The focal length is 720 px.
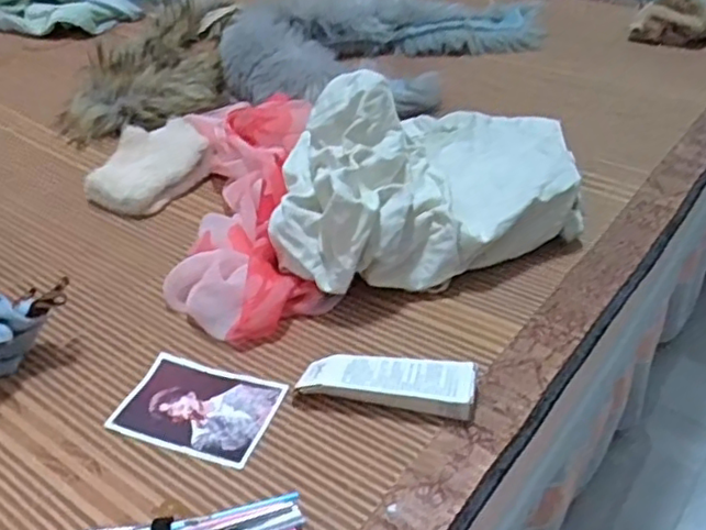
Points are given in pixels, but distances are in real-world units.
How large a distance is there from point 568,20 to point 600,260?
67.3 centimetres

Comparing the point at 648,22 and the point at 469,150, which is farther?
the point at 648,22

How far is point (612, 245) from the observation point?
66.2cm

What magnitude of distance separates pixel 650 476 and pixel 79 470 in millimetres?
829

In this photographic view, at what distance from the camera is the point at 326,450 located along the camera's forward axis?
47.1 centimetres

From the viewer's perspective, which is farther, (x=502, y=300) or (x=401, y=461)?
(x=502, y=300)

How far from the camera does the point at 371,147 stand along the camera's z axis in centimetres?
59.2

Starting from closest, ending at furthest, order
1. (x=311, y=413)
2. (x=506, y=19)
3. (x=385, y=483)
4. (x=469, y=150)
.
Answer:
(x=385, y=483) < (x=311, y=413) < (x=469, y=150) < (x=506, y=19)

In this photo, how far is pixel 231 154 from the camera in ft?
2.425

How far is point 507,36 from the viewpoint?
1.112m

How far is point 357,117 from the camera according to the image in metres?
0.586

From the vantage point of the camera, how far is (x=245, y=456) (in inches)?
18.49

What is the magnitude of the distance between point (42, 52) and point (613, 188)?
2.728 feet

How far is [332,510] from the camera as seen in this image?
0.434 metres

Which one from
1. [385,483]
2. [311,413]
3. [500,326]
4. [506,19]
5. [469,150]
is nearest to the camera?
[385,483]

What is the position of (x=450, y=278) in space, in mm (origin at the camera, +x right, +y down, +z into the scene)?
(82, 12, 600)

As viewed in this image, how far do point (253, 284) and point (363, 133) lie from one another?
152 mm

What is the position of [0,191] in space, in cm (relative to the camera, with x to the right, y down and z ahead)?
(-37.2, -7.7, 76.6)

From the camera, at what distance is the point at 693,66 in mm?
1052

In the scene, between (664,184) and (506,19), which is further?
(506,19)

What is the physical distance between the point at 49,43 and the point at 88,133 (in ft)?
1.078

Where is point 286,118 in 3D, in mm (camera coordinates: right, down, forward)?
(-71, -156, 767)

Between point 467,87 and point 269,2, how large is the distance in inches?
11.61
